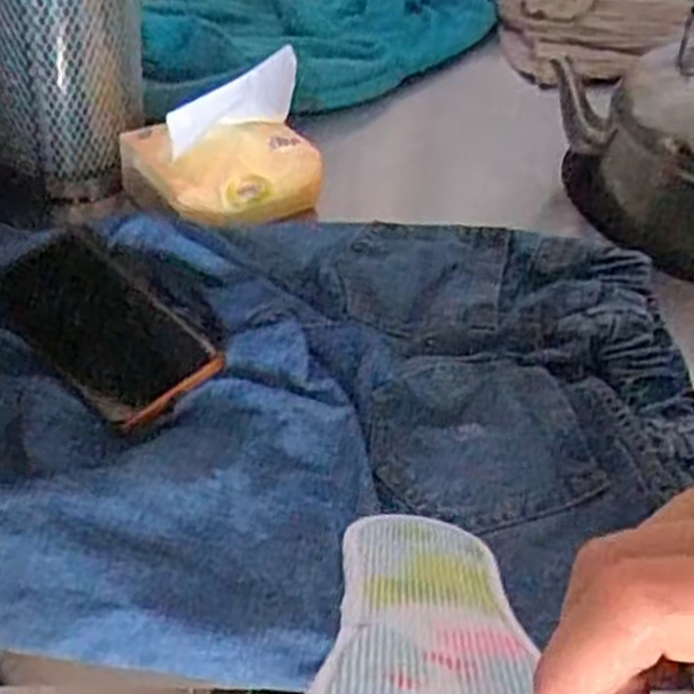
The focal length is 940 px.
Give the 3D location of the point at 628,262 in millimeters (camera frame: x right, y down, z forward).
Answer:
(197, -59, 657)

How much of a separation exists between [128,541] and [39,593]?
0.155 ft

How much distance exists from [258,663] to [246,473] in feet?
0.359

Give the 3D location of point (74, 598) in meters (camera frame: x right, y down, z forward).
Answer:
(-0.128, 0.118, 0.450)

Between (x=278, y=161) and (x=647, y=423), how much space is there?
0.320 meters

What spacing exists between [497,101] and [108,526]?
0.605 metres

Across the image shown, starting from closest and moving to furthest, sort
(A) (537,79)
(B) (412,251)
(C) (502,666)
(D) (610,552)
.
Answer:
1. (D) (610,552)
2. (C) (502,666)
3. (B) (412,251)
4. (A) (537,79)

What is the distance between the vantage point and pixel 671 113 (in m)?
0.717

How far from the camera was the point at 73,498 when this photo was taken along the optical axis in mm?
475

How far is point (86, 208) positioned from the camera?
622mm

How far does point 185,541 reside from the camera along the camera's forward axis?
0.482m

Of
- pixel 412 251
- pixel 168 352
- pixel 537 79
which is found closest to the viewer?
pixel 168 352

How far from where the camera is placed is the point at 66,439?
19.90 inches

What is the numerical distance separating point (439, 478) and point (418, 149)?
0.450 metres

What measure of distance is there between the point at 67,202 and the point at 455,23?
1.681 ft

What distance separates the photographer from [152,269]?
0.601m

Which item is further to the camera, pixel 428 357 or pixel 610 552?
pixel 428 357

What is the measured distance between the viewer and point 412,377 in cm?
55.2

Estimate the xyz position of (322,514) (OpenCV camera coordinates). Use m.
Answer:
(-0.013, 0.089, 0.504)

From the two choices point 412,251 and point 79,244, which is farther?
point 412,251

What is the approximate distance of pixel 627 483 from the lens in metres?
0.502

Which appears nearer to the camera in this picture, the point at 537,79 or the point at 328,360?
the point at 328,360

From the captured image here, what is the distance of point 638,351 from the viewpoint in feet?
1.865
